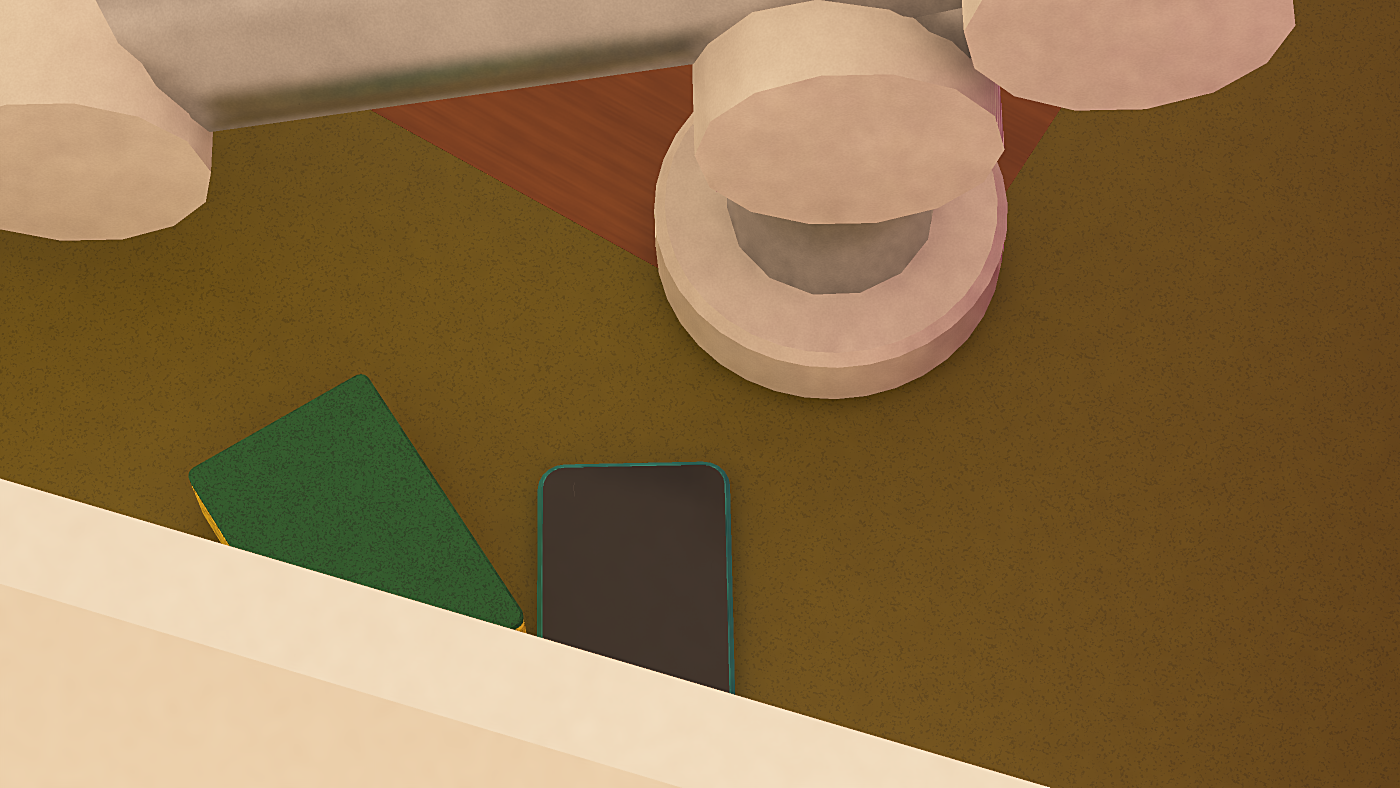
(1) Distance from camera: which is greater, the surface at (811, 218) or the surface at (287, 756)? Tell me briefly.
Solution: That's the surface at (811, 218).
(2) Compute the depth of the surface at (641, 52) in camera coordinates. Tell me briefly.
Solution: The surface at (641, 52) sits about 99.9 centimeters away.
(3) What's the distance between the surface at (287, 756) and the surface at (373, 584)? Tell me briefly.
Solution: Best guess: 44.9 centimeters.
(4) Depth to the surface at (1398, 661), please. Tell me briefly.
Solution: Roughly 110.3 centimeters from the viewpoint.
